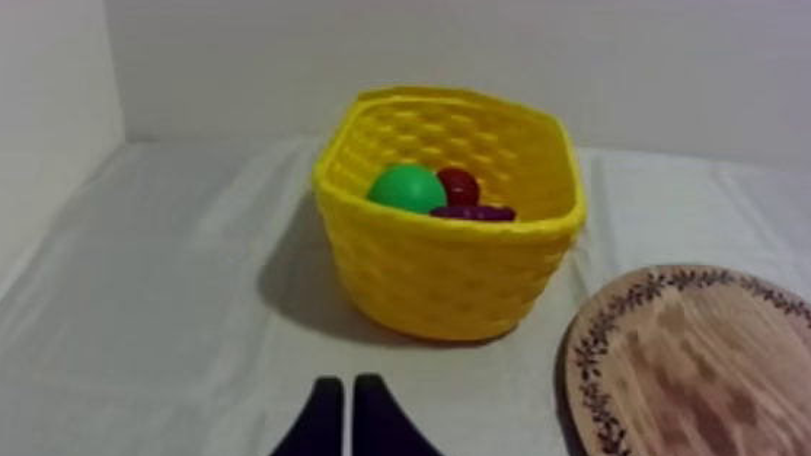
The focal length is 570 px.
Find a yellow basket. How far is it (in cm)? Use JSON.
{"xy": [449, 284], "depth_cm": 34.8}
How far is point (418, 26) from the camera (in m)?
0.613
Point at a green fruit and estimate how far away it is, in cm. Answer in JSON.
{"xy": [408, 190], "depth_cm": 45.0}
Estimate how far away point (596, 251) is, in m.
0.467
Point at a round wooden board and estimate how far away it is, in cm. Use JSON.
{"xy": [719, 395], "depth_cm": 31.6}
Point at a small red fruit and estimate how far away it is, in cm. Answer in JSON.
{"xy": [459, 182], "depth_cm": 49.9}
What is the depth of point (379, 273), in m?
0.366
